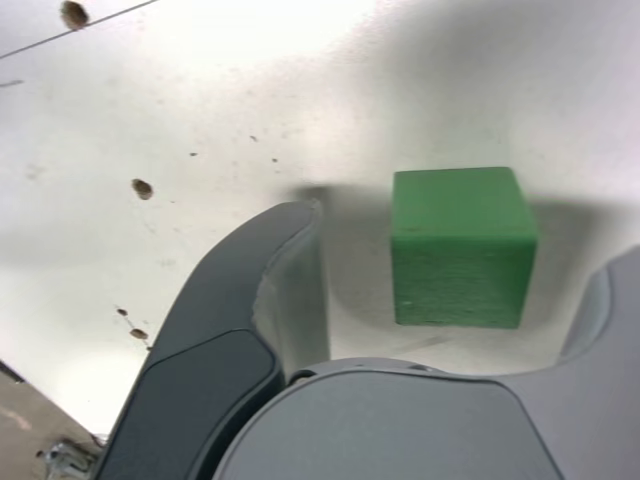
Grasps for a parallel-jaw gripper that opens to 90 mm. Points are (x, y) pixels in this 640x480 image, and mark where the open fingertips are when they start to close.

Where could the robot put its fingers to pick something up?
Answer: [[364, 230], [546, 226]]

